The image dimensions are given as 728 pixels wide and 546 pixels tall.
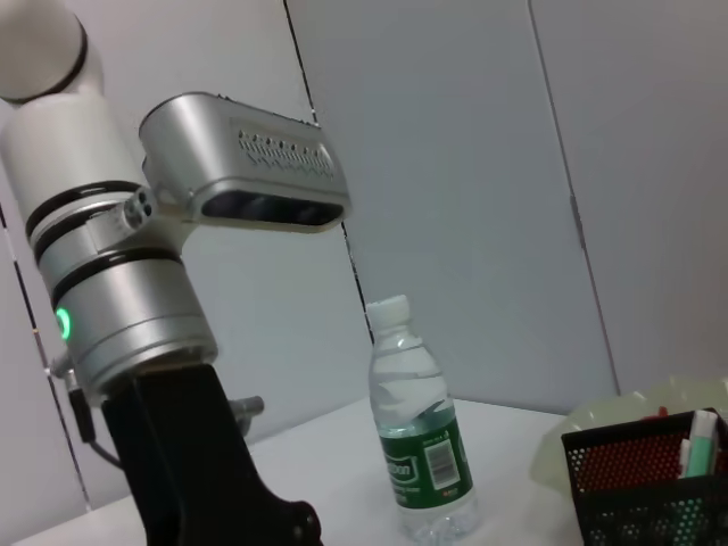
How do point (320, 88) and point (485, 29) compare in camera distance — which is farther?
point (320, 88)

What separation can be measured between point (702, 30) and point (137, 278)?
41.6cm

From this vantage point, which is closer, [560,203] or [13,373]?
[560,203]

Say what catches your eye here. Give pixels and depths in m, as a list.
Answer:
- bottle (420, 454): 0.487 m

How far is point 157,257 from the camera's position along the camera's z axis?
31.3 cm

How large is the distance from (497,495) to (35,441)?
0.524 m

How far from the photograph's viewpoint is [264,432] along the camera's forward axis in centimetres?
89.5

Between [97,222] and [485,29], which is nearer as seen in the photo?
[97,222]

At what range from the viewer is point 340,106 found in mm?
884

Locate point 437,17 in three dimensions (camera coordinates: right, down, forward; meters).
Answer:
(0.066, -0.258, 0.697)

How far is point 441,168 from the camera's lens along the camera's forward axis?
0.753 metres

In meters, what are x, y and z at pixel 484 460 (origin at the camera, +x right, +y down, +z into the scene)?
(0.102, 0.170, 0.631)

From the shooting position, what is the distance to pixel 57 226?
0.306 m

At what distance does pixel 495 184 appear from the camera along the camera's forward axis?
0.691 metres

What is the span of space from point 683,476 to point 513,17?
1.445 ft

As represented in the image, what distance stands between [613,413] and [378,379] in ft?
0.601

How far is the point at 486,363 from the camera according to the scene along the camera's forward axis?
782mm

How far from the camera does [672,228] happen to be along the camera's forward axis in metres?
0.544
